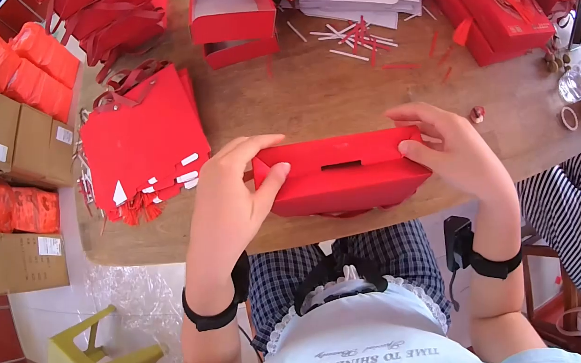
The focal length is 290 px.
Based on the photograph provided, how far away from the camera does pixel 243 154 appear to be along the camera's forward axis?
0.25 metres

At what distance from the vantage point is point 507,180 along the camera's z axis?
0.22 metres

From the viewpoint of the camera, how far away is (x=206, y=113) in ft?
1.49

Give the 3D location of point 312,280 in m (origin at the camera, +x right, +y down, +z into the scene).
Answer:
(0.044, 0.201, 0.563)

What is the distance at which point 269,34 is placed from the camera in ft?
1.32

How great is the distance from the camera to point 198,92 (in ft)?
1.52

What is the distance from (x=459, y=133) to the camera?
0.22 m

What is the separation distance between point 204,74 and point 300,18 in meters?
0.20

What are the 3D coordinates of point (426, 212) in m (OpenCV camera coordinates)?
(0.196, 0.047, 0.383)

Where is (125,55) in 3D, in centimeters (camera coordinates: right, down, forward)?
(-34.8, -25.6, 49.0)

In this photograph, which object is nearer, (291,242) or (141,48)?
(291,242)

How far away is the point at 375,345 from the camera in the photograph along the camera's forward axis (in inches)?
8.67

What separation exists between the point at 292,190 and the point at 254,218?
6.1 centimetres

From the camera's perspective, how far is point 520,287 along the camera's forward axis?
0.26m

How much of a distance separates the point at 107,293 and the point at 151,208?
1114 millimetres

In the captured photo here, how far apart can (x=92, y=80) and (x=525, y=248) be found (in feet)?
4.97

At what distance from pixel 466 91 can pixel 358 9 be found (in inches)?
9.57

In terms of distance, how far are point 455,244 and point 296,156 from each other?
21.4 centimetres

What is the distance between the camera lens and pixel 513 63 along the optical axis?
0.40 meters
